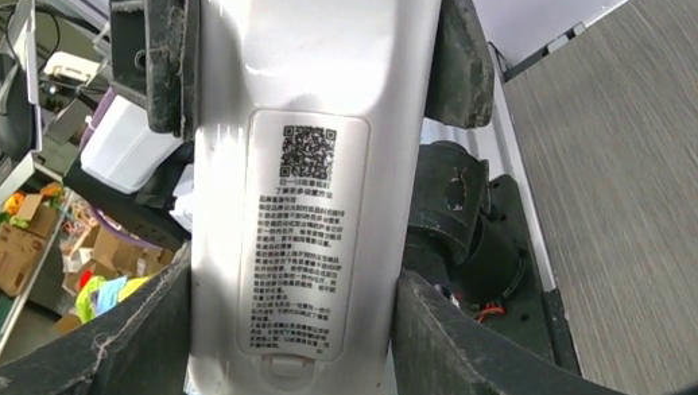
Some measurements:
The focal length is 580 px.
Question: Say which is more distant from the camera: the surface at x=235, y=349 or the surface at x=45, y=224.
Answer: The surface at x=45, y=224

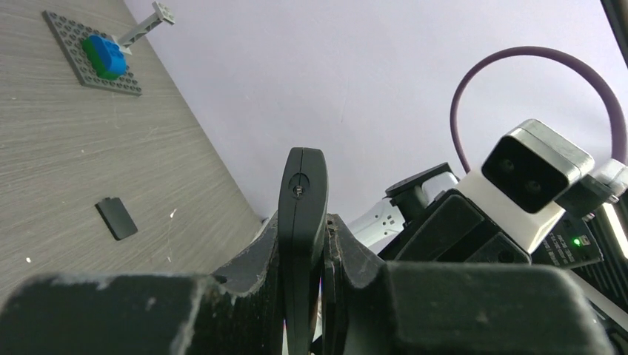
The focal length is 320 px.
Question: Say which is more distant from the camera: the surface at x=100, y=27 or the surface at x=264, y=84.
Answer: The surface at x=264, y=84

